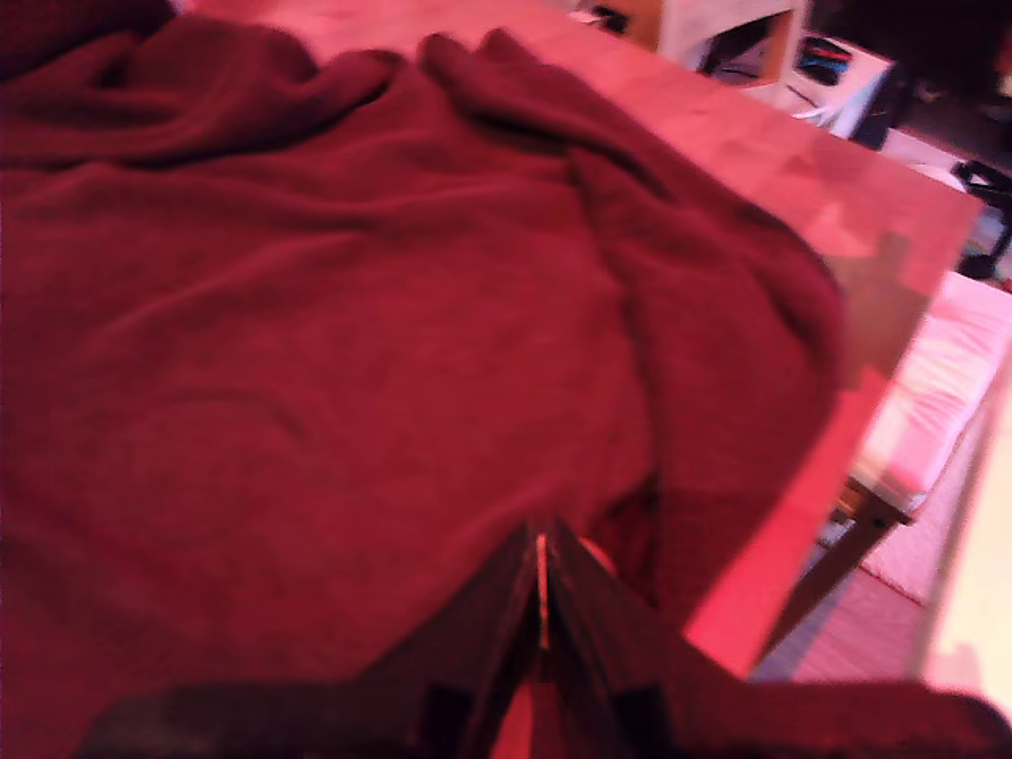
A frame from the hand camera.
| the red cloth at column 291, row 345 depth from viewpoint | 11.9 inches. |
